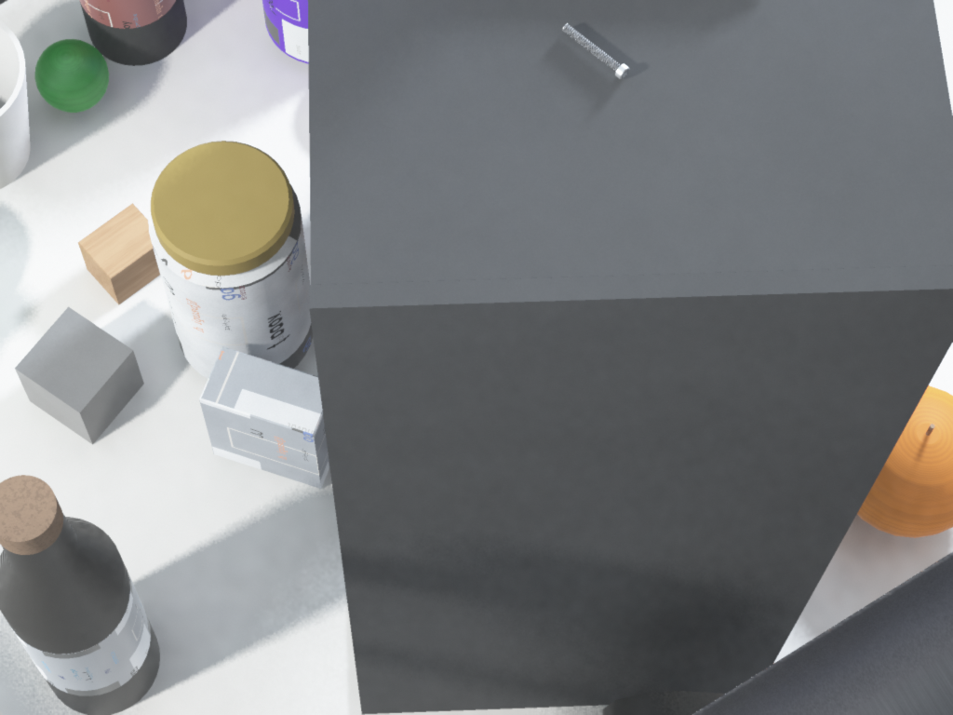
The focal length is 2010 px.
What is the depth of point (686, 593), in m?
0.883
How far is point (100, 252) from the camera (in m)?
1.120
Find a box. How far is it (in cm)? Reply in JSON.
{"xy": [266, 417], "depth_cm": 103.4}
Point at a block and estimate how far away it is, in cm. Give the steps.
Location: (80, 375)
Opposite edges: (39, 340), (121, 409)
Apparent size = √((121 − 39)² + (409 − 340)²) = 107 px
Actual size ≈ 6.0 cm
Depth = focal length × actual size / apparent size = 2010 × 6.0 / 107 = 112.7 cm
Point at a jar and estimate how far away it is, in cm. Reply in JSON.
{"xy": [232, 255], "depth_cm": 98.9}
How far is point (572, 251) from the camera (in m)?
0.618
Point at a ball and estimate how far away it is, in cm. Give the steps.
Location: (72, 75)
Opposite edges: (34, 75), (108, 75)
Apparent size = 108 − 34 = 74 px
Actual size ≈ 4.2 cm
Depth = focal length × actual size / apparent size = 2010 × 4.2 / 74 = 114.1 cm
